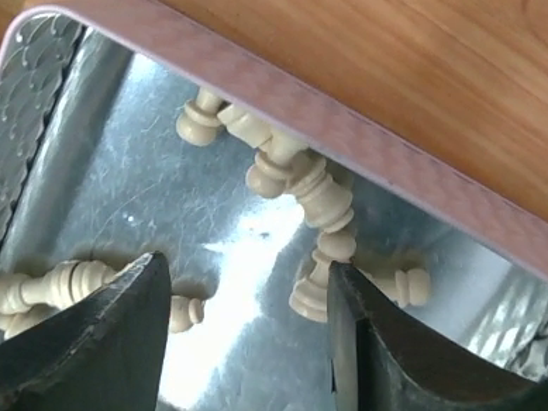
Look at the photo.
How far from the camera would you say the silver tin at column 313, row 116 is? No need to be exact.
Roughly 15 centimetres from the viewpoint.
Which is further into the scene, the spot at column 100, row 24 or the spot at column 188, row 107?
The spot at column 188, row 107, I'd say.
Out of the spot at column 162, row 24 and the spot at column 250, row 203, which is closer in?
It's the spot at column 162, row 24.
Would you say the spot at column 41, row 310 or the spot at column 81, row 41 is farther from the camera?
Probably the spot at column 41, row 310.
